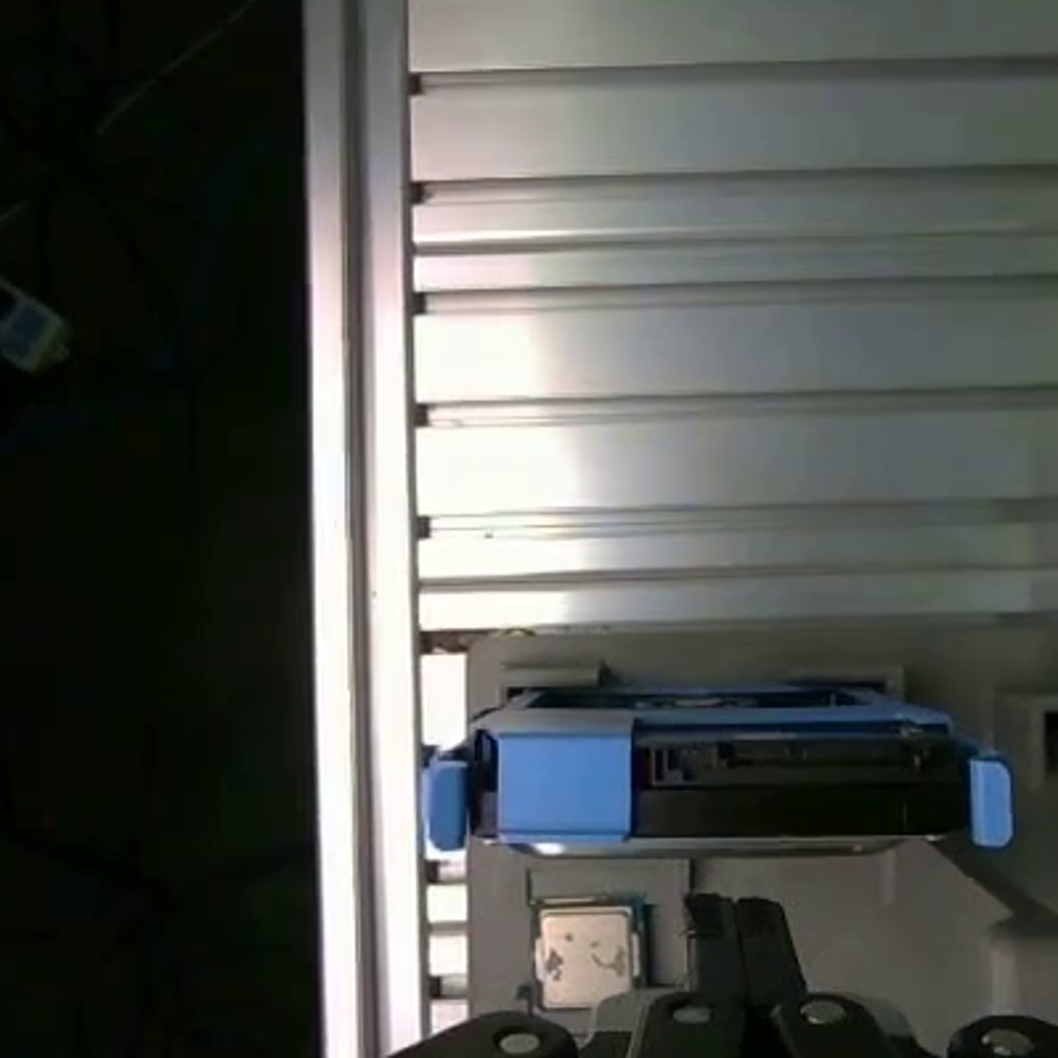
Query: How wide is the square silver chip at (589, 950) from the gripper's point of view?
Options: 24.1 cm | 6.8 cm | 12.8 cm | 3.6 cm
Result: 3.6 cm
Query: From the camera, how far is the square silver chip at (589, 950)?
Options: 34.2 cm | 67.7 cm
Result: 34.2 cm
